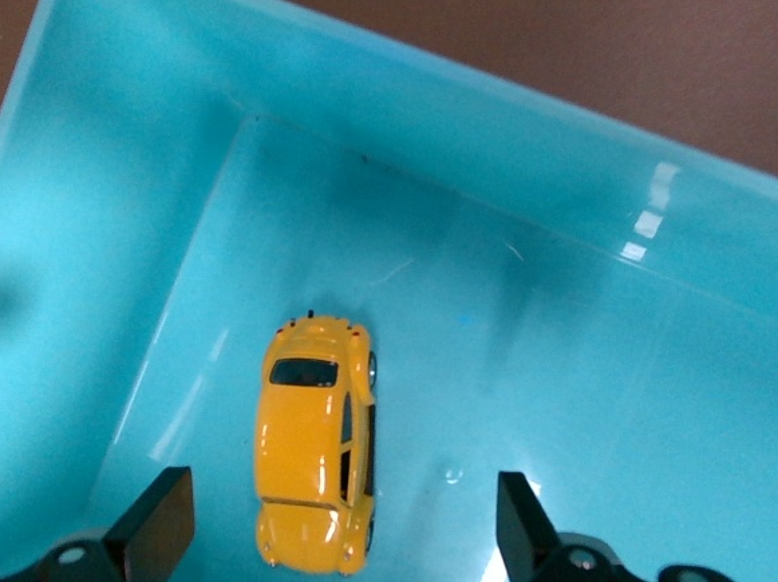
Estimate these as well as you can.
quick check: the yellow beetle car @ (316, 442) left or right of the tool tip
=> Left.
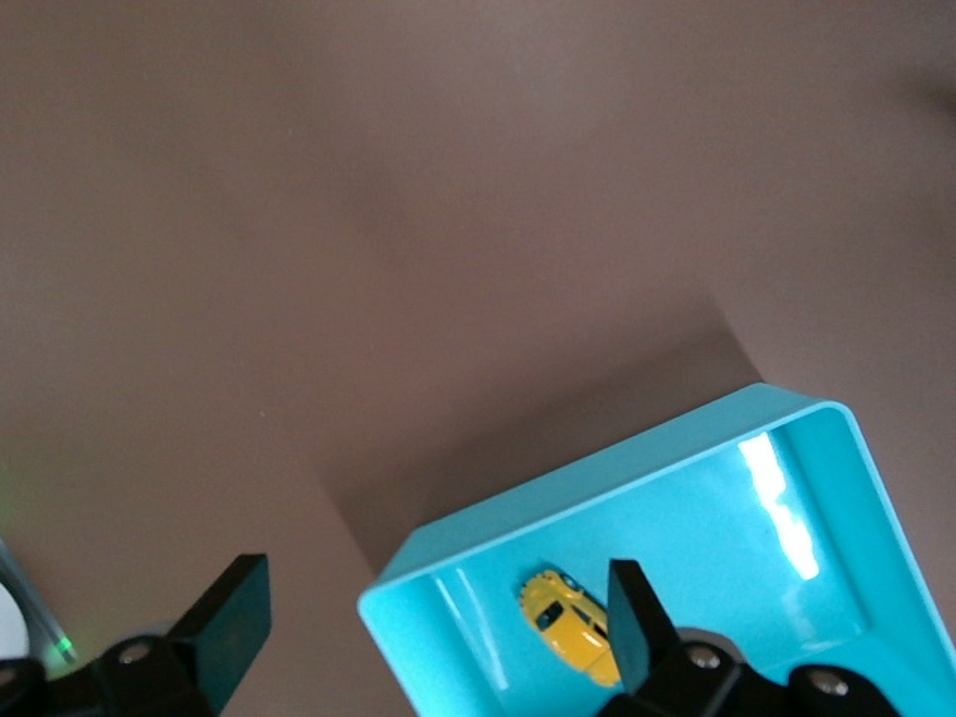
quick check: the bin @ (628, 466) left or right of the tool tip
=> Right.
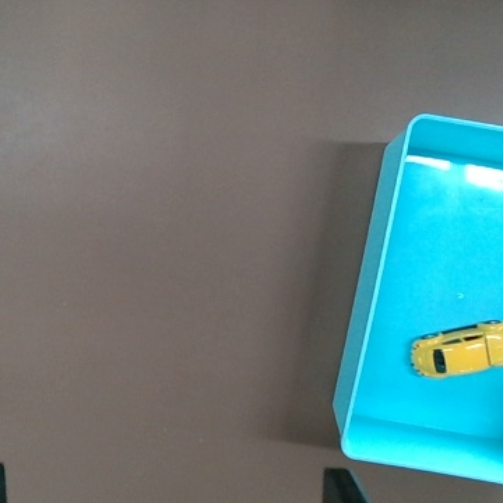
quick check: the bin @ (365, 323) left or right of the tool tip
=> Right.
